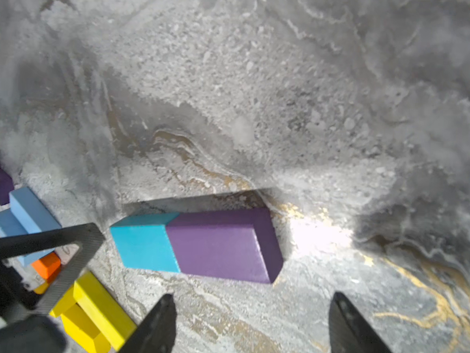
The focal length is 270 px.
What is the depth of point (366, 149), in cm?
9.9
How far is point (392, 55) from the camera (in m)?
0.086
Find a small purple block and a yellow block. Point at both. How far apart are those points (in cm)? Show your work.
Small purple block: pixel (225, 244), depth ≈ 12.6 cm
Yellow block: pixel (96, 302), depth ≈ 23.9 cm
Offset across the image ≈ 15.3 cm
Depth offset = 23.9 - 12.6 = 11.3 cm
Distance = √(offset across the image² + depth offset²) = √(15.3² + 11.3²) = 19.0 cm
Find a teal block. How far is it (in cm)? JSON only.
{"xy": [138, 233], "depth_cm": 16.0}
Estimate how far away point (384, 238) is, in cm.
10.5
